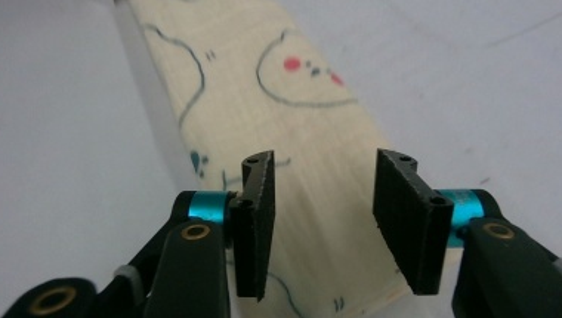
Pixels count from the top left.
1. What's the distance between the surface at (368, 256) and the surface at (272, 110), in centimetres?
7.2 centimetres
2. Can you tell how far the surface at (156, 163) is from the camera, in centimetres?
15.3 centimetres
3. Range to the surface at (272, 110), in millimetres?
137 millimetres
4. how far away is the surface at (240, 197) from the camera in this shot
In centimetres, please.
7.5 centimetres
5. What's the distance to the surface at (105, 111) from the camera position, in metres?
0.176 metres
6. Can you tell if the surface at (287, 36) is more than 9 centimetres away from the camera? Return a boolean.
true
